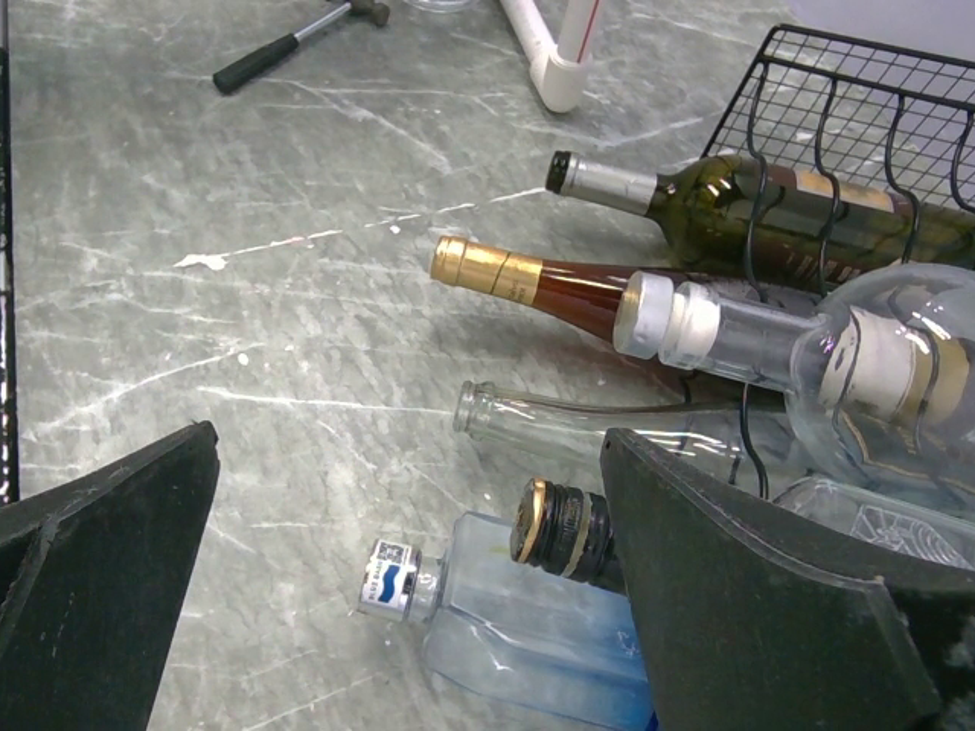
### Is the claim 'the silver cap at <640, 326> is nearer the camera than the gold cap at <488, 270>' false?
no

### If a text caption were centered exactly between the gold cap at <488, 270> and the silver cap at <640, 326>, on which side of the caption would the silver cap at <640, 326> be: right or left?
right

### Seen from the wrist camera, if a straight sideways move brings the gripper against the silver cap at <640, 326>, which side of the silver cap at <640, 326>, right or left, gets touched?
left

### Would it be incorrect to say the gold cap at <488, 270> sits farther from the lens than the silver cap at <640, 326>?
no

